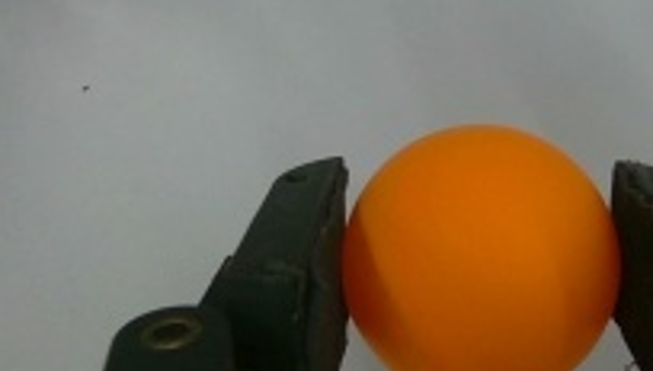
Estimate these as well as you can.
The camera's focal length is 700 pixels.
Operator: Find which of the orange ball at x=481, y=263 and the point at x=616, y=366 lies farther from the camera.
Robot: point at x=616, y=366
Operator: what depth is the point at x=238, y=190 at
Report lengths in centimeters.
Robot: 17.2
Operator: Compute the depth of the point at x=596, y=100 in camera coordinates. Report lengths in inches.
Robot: 6.7
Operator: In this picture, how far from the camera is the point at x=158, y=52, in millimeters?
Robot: 183
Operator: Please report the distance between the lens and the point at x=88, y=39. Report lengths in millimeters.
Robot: 186
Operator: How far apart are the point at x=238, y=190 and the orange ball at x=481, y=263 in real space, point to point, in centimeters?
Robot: 10.3
